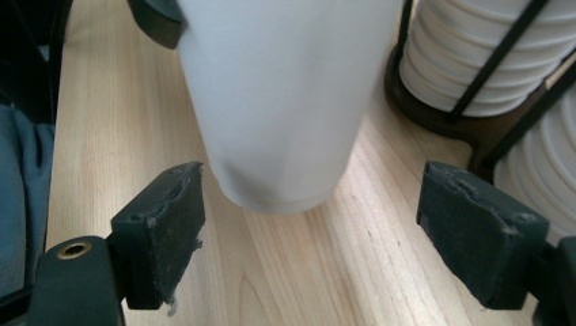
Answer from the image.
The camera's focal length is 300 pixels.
Is the surface at <538, 33> nearer the camera than the surface at <25, 178>, or is it the reverse? Reply in plain English.

Weighing the surface at <538, 33> against the surface at <25, 178> for camera distance, the nearer is the surface at <538, 33>.

Between the surface at <527, 198> and the surface at <155, 68>, which is further from where the shot was taken? Reply in plain English.

Of the surface at <155, 68> and the surface at <527, 198>, the more remote from the camera is the surface at <155, 68>.

What depth would a depth sensor at the camera report for the surface at <525, 257>? Reply in plain English.

From where the picture was taken, the surface at <525, 257> is about 6.3 cm away.

camera to the surface at <268, 262> distance pls
Reply in plain English.

From the viewpoint of this photo, the surface at <268, 262> is 17.7 cm away.

